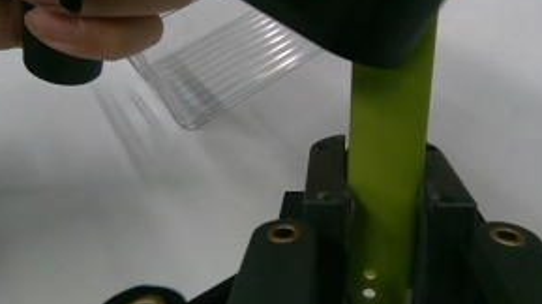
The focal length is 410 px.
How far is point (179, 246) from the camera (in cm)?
19.7
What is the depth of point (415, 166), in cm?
8.1
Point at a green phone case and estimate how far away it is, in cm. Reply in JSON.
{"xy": [389, 196], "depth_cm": 8.1}
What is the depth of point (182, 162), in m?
0.23
